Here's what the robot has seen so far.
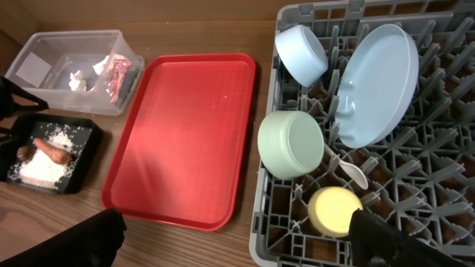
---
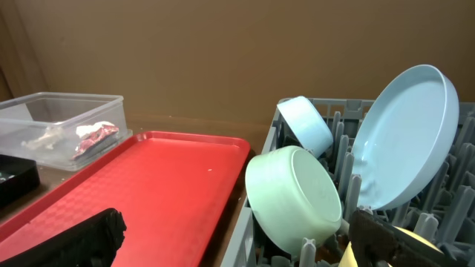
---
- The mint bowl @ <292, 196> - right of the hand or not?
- yes
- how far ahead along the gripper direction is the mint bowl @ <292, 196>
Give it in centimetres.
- Looking down the gripper's axis, the fingertips are behind the mint bowl @ <292, 196> by 10.3 centimeters.
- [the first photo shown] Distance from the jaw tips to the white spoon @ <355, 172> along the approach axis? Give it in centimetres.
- For the fingertips to be even with the white spoon @ <355, 172>, the arm must advance 26.7 centimeters.
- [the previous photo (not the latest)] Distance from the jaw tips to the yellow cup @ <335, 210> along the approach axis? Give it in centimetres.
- The axial distance from the jaws to the yellow cup @ <335, 210> is 16.4 centimeters.
